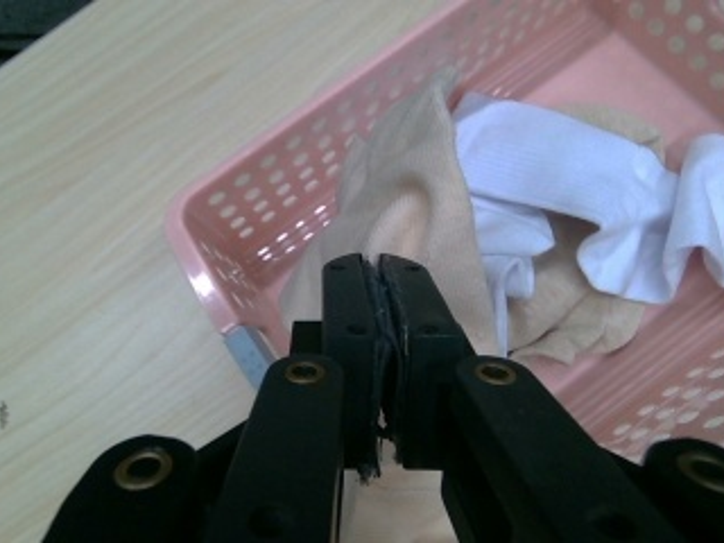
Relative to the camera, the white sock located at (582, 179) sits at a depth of twenty-four centimetres.
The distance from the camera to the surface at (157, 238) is thirty centimetres.
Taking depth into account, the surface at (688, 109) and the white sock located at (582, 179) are twelve centimetres apart.
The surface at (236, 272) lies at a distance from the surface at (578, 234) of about eighteen centimetres.
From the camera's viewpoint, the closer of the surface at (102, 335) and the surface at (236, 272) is the surface at (236, 272).
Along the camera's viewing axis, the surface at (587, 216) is twenty-three centimetres out.
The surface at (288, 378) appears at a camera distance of seven centimetres.
